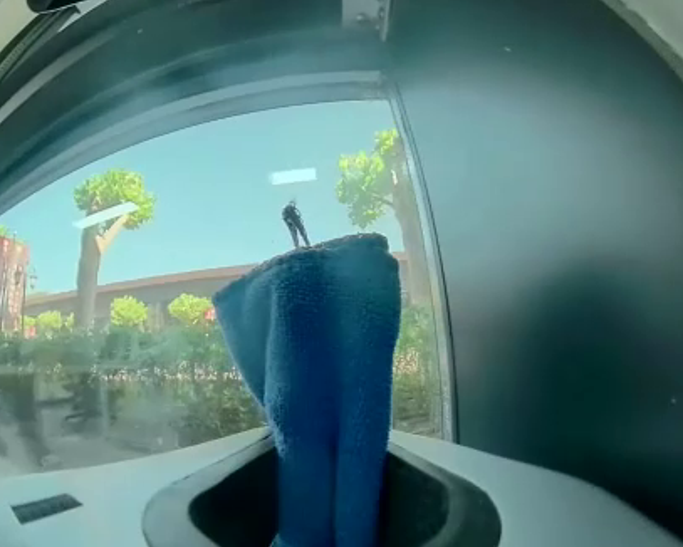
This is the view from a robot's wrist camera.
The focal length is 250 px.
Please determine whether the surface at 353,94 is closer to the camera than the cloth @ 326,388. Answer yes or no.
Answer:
no
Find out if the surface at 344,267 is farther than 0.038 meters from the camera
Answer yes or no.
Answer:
yes
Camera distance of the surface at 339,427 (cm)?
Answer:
6.9 centimeters
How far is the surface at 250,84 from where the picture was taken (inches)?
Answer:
7.7 inches
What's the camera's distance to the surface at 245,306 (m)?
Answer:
0.092 meters
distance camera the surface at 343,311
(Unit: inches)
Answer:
3.1 inches
